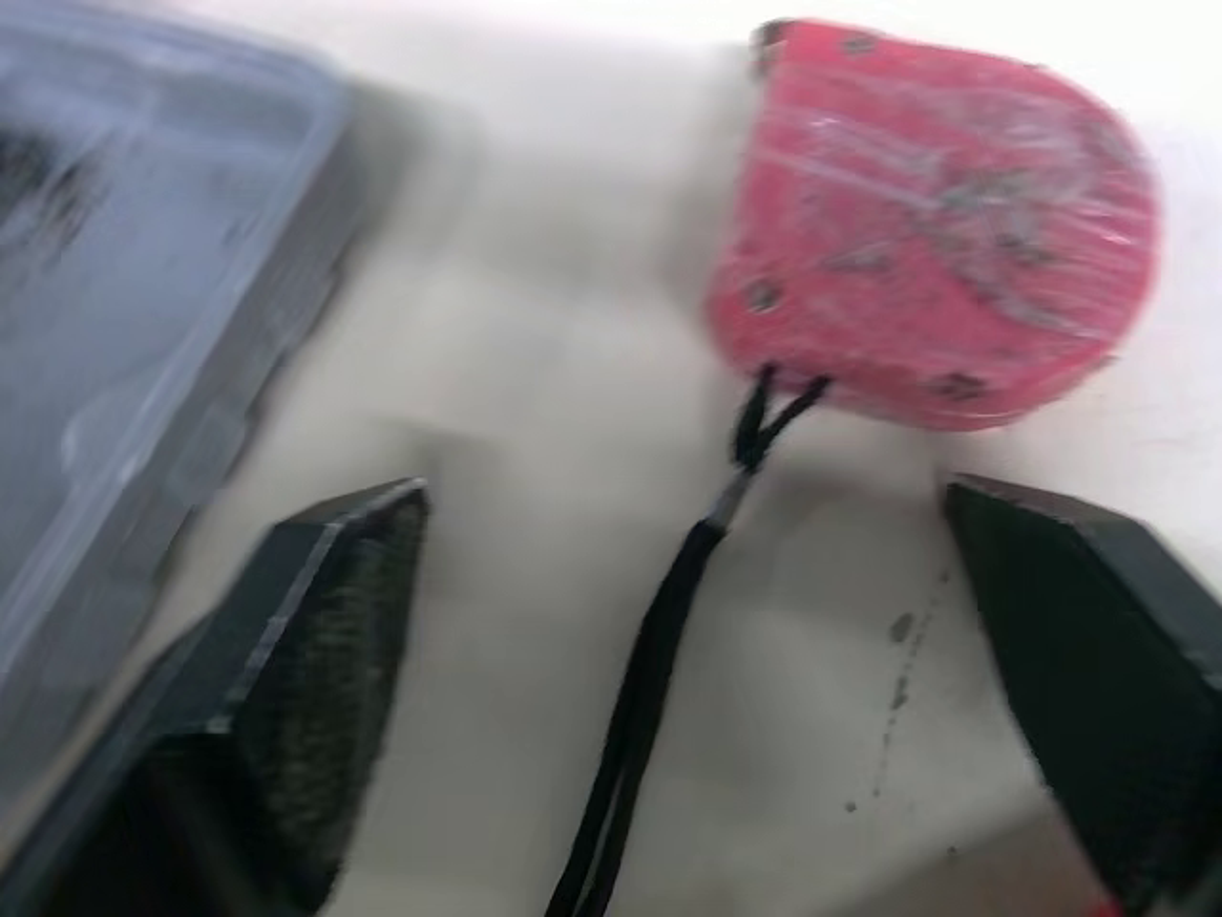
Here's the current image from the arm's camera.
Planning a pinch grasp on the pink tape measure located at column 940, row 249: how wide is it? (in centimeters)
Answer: Around 5.4 cm, I'd say.
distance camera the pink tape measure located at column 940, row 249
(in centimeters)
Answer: Close to 9.9 cm.
